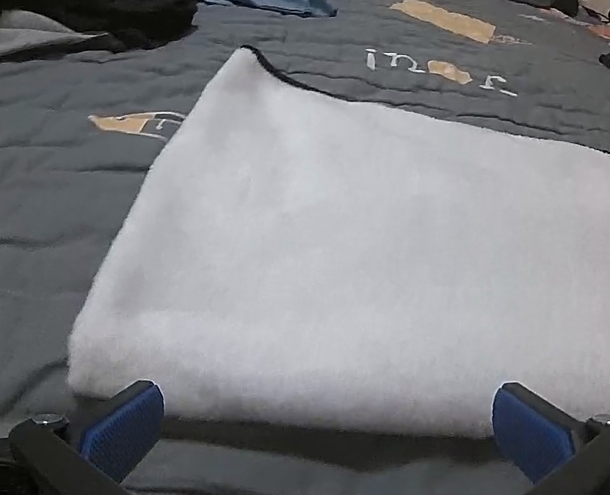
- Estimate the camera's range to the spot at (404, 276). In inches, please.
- It's about 9.6 inches away.
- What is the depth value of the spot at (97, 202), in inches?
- It's about 11.8 inches away.
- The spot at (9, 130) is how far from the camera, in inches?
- 13.8 inches, roughly.
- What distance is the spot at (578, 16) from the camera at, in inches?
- Close to 60.6 inches.
